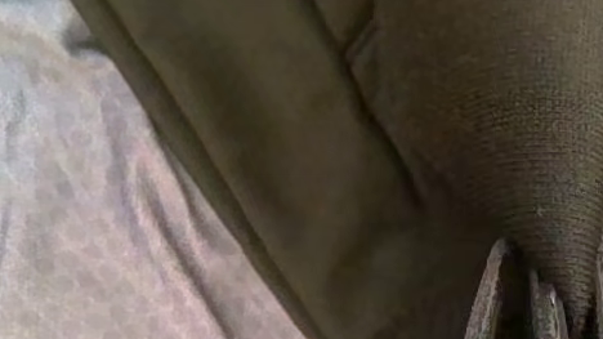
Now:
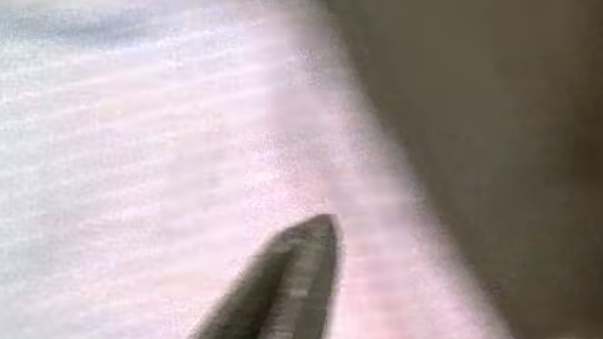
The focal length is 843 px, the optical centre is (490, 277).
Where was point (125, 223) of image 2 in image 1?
out of view
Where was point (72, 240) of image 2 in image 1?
out of view
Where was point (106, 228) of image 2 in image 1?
out of view
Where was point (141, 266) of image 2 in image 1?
out of view
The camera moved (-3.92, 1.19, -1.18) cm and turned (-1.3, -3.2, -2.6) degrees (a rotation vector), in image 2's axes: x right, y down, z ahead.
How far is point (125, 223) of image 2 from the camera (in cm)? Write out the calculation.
Same point in image 1: out of view, so can't triangulate
Estimated depth ≈ 28.9 cm
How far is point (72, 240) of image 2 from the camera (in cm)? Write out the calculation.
Same point in image 1: out of view, so can't triangulate
Estimated depth ≈ 28.2 cm
